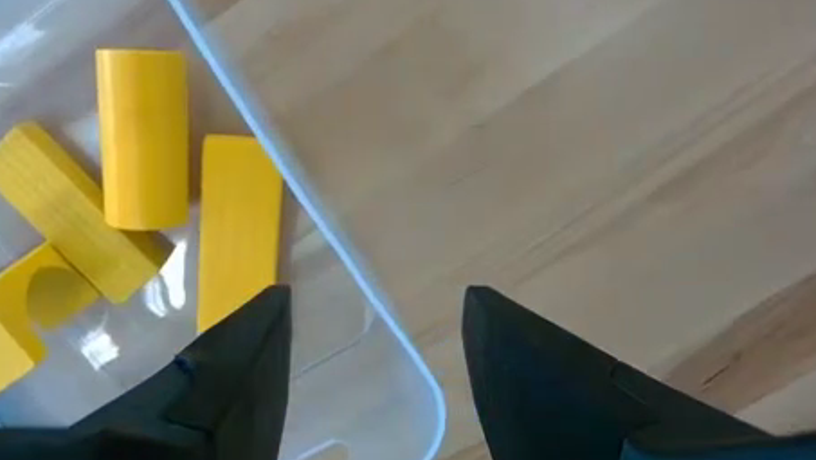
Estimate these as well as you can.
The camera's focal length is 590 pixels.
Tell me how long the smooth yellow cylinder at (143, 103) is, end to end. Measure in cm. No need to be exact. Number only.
6
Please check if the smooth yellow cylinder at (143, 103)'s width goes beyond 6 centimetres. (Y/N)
N
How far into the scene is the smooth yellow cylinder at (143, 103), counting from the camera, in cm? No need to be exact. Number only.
19
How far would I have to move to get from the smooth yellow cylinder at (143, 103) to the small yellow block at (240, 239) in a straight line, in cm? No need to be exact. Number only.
6
